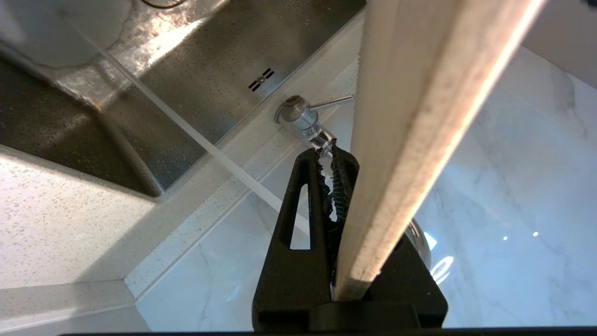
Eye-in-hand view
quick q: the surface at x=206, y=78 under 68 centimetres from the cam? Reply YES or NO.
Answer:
YES
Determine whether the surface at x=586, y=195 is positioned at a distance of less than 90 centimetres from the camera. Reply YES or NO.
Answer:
YES
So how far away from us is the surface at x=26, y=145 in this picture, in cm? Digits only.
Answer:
30
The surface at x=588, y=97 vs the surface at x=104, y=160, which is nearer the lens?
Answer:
surface at x=104, y=160
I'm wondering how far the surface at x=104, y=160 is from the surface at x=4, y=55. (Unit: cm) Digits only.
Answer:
16
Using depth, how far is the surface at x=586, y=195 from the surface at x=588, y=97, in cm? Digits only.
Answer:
18
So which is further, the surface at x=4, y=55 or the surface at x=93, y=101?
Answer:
surface at x=93, y=101
